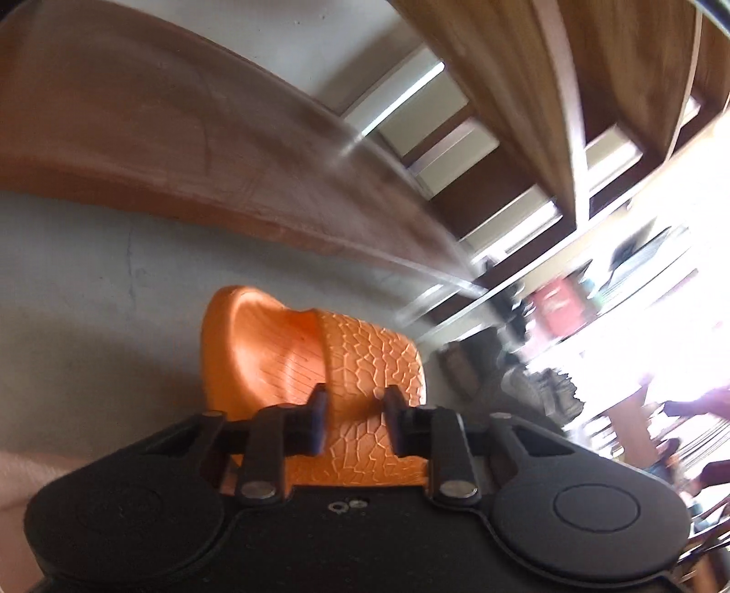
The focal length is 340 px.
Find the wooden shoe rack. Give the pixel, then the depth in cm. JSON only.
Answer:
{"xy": [487, 68], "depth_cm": 26.3}

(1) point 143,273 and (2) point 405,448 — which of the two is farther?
(1) point 143,273

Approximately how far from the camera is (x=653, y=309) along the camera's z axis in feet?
5.363

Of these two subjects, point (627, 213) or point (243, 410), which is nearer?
point (243, 410)

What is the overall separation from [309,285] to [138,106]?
227 mm

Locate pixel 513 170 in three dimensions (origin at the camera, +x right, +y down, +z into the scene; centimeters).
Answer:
(23.2, -21.1, 45.2)

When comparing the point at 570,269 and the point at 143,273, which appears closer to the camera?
the point at 143,273

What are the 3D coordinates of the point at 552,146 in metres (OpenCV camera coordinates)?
(0.190, -0.162, 0.271)

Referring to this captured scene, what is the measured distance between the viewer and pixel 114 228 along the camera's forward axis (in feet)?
0.601

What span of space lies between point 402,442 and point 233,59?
360mm

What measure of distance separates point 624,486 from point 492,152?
0.527 metres

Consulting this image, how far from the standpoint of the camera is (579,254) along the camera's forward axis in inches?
57.60

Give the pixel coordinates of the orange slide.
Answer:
(320, 365)

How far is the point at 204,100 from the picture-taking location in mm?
170

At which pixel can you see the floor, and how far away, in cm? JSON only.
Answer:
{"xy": [91, 319], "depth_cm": 14.5}

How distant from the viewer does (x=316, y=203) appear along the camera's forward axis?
0.210 metres

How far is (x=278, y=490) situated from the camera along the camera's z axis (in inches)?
2.29

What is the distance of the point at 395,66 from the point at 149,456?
605 mm

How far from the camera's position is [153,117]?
0.125 metres

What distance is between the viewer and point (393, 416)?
0.345ft
